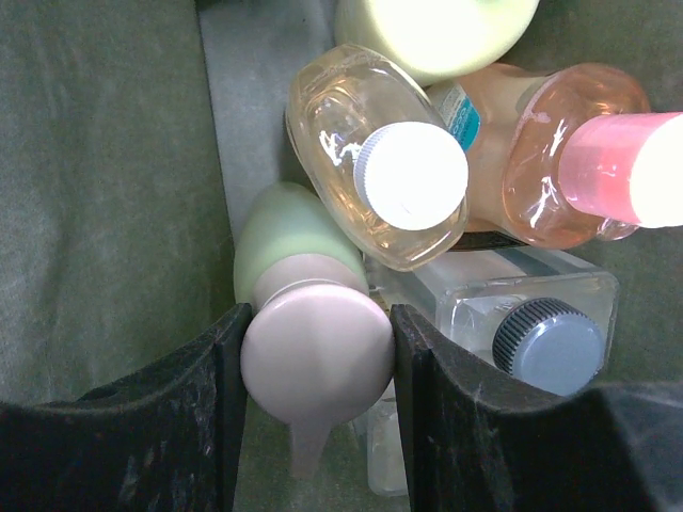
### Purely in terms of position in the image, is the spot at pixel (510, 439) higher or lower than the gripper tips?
lower

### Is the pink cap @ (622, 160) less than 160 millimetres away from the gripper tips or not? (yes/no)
yes

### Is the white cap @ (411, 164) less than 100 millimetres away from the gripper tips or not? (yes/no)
yes

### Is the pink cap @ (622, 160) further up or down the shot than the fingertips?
up

